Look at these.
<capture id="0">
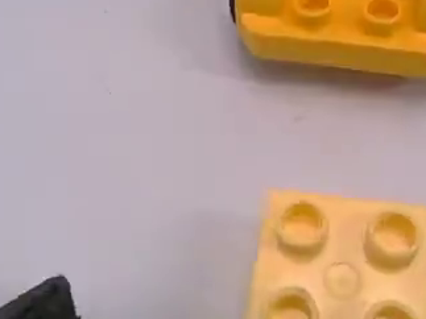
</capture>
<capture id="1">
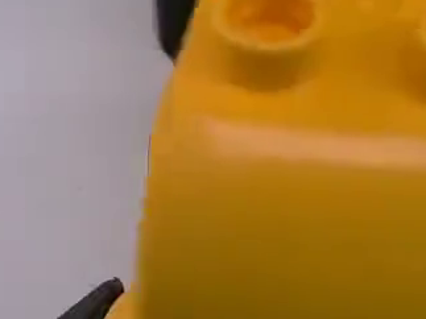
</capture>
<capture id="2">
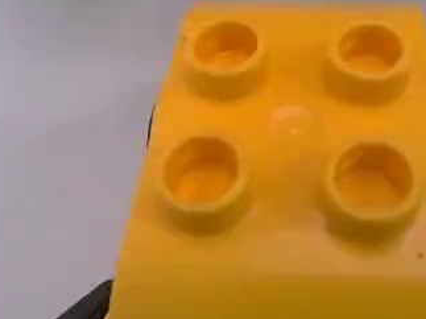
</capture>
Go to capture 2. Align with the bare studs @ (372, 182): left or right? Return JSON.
{"result": "right"}

